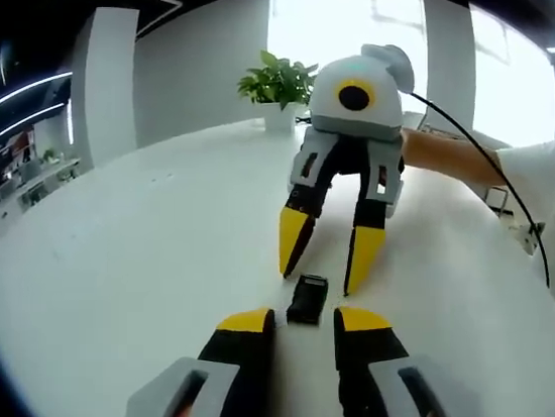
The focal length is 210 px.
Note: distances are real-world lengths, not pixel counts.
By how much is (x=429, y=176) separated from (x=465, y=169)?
0.182 meters

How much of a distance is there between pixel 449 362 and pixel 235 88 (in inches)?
104.05

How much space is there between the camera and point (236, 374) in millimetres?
55

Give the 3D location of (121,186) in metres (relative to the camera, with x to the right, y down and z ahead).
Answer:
(-0.346, -0.049, 0.378)

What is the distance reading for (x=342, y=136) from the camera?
176mm

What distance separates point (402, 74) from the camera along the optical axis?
0.128 metres

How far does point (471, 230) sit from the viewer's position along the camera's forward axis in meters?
0.193

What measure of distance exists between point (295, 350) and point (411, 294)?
0.324 ft

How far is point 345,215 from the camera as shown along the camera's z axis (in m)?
0.243

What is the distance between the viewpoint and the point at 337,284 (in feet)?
0.501

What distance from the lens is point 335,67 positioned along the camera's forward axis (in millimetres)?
134

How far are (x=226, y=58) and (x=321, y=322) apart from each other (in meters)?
2.714

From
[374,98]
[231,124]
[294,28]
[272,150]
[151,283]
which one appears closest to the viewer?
[374,98]

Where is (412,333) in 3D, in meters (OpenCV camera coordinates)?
(0.087, 0.084, 0.103)

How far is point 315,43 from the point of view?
69.39 inches

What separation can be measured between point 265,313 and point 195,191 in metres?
0.264

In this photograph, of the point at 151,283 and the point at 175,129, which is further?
the point at 175,129

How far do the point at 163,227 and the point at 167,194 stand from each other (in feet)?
0.353

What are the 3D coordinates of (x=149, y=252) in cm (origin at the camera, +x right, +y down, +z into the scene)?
(-13.3, 4.5, 18.9)

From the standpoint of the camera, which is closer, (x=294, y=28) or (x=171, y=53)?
(x=294, y=28)

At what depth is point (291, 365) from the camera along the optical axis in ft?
0.321

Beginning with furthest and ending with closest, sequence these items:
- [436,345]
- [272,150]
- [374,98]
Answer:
1. [272,150]
2. [374,98]
3. [436,345]

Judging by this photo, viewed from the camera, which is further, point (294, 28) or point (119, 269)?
point (294, 28)
